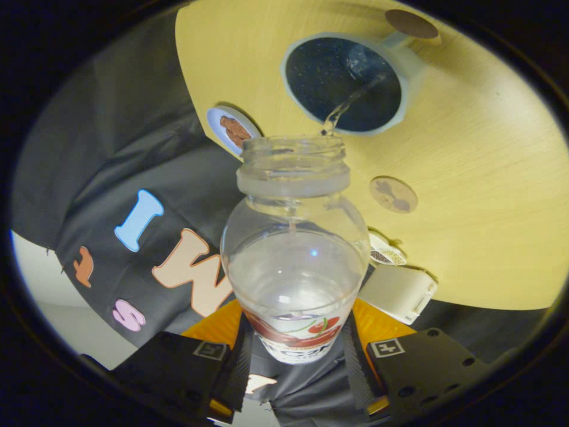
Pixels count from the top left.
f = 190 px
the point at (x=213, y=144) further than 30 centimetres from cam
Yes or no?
Yes
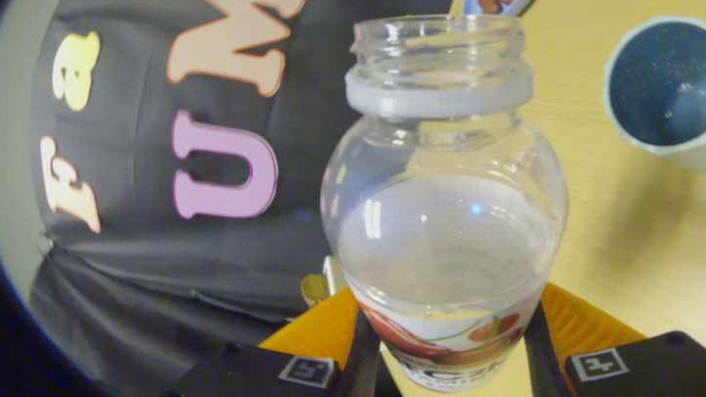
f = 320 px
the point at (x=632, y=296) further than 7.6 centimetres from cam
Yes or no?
Yes
